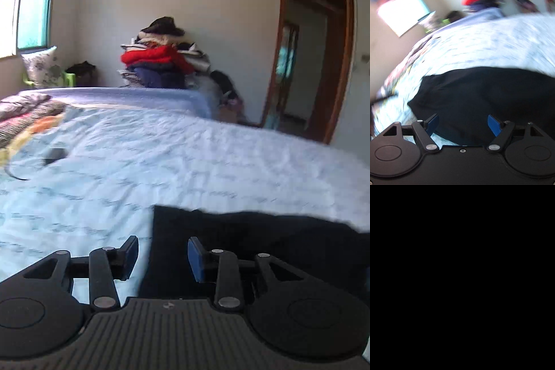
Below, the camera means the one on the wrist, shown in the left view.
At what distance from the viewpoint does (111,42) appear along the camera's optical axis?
220.4 cm

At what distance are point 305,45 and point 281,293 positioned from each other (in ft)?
15.24

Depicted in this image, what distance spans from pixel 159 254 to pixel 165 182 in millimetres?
173

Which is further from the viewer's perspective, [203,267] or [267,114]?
[267,114]

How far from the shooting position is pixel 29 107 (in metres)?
0.80

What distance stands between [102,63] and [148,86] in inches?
49.88

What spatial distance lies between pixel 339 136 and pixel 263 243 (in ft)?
5.61

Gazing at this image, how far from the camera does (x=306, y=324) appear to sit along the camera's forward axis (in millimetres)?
46

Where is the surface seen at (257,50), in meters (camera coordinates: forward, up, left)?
(2.137, 1.649, -0.931)

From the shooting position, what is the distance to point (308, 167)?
57.5 centimetres

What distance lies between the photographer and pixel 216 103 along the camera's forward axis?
2.13 metres

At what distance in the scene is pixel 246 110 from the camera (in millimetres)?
2601

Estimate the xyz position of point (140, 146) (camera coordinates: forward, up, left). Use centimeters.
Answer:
(52.1, 9.7, 11.1)

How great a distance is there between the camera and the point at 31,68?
4.941ft

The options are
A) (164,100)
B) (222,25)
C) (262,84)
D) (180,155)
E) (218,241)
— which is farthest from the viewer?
(262,84)

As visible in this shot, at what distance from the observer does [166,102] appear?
3.624 ft

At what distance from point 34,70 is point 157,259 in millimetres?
2333

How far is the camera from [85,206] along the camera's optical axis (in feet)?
1.05

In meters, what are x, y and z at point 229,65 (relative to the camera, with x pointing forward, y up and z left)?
(2.290, 1.462, -0.581)

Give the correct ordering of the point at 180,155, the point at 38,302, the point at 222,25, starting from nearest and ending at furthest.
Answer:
1. the point at 38,302
2. the point at 180,155
3. the point at 222,25

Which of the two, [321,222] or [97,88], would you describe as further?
[97,88]

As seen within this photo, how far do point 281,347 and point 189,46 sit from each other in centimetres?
240.6

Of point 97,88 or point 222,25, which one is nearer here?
point 97,88
